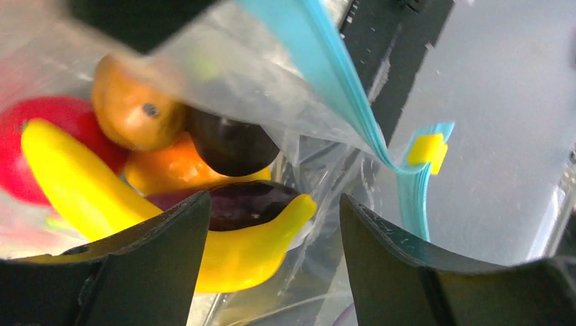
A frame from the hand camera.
- Which is nearest the camera out of the spot at pixel (154,299) and the spot at pixel (109,121)? Tell me briefly.
- The spot at pixel (154,299) is nearer.
- The spot at pixel (41,179) is how far from the camera? Use centimeters. Tell me briefly.
- Depth: 14.2 cm.
- Identify the one closer to the camera: the spot at pixel (164,138) or the spot at pixel (90,200). Tell me briefly.
- Pretty sure it's the spot at pixel (90,200).
- The spot at pixel (186,149) — depth? Use centimeters. Tell me briefly.
- Its depth is about 19.7 cm.
- Please tell me the depth of the spot at pixel (496,170) as seen from the camera. Use centimeters. Tell me briefly.
- That's 44.8 cm.
- How distant is the spot at pixel (90,200) from the spot at pixel (496,170)? Use centimeters. Tell me briefly.
- Approximately 51.9 cm.
- how far between the spot at pixel (154,299) and the spot at pixel (164,138)
Use centimeters. Tell me briefly.
- Estimated: 11.5 cm.
